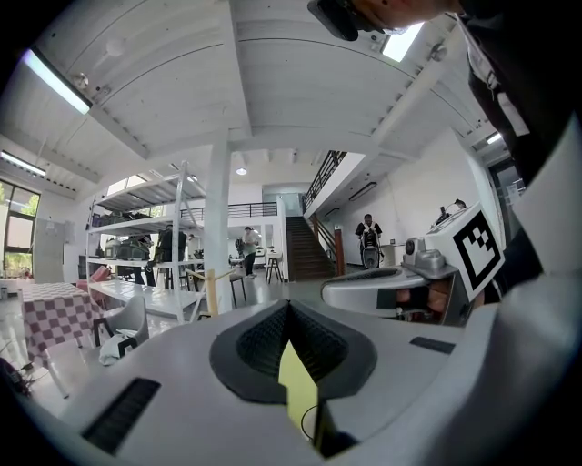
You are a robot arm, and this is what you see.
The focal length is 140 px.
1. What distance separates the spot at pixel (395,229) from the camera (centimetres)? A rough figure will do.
Roughly 292 centimetres.
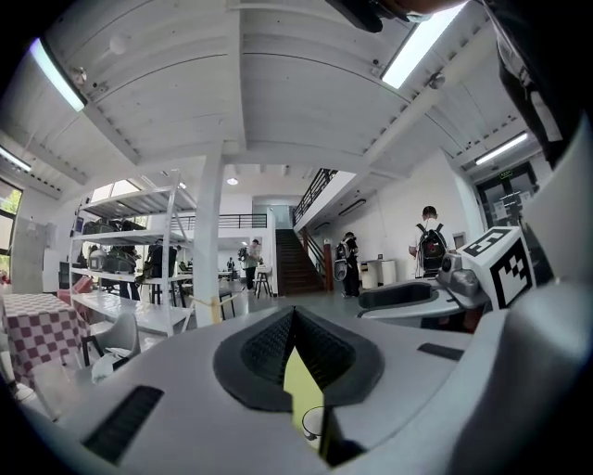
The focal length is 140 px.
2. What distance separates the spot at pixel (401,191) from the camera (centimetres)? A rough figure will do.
Roughly 260 centimetres.
